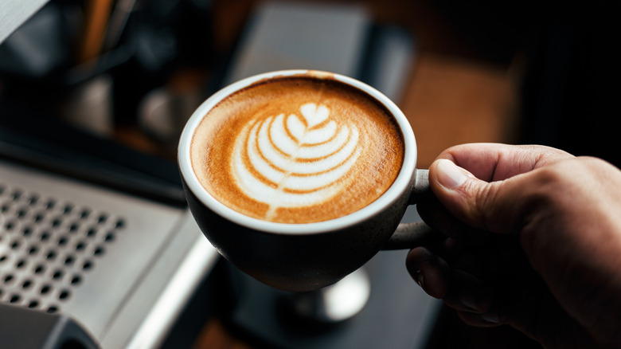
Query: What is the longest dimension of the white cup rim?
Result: ~94 mm
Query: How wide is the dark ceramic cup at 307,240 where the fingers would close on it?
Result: ~94 mm
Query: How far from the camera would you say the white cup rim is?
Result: ~236 mm
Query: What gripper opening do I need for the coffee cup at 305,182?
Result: ~92 mm
